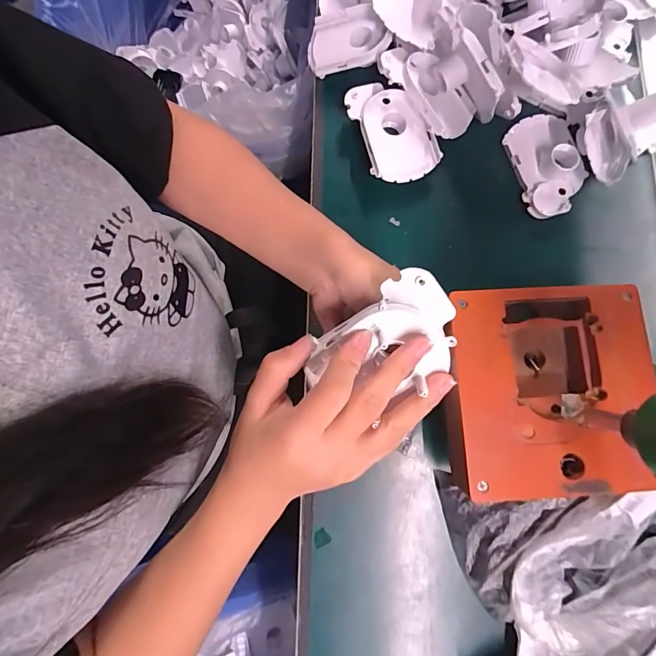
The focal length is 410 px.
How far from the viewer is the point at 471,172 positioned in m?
0.384

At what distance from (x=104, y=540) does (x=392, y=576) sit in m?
0.231

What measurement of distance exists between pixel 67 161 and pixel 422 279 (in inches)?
8.57

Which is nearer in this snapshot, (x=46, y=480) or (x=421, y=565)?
(x=46, y=480)

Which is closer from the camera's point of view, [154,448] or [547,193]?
[154,448]

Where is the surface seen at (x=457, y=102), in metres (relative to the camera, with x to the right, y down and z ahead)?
(0.129, -0.225, 0.379)

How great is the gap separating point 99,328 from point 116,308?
15 millimetres

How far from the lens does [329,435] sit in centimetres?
23.0

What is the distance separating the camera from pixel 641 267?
0.393 metres

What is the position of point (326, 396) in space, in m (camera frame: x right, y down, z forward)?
(-0.001, 0.034, 0.217)

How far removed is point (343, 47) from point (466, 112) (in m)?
0.140

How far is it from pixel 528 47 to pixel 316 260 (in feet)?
0.979

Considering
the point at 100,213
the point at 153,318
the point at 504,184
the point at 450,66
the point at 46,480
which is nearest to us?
the point at 46,480

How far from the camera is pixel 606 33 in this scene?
0.382 m

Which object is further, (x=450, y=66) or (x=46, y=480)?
(x=450, y=66)

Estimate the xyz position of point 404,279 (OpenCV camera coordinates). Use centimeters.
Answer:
(4.6, -3.0, 24.4)

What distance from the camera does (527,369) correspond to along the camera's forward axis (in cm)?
34.1

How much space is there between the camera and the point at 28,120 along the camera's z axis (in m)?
0.204

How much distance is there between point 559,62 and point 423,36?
131 mm

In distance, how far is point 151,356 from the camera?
0.969 feet

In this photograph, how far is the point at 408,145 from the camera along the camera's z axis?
1.214 ft

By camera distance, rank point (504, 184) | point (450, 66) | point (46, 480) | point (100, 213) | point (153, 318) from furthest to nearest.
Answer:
point (504, 184) > point (450, 66) > point (153, 318) > point (100, 213) > point (46, 480)

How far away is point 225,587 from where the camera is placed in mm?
303
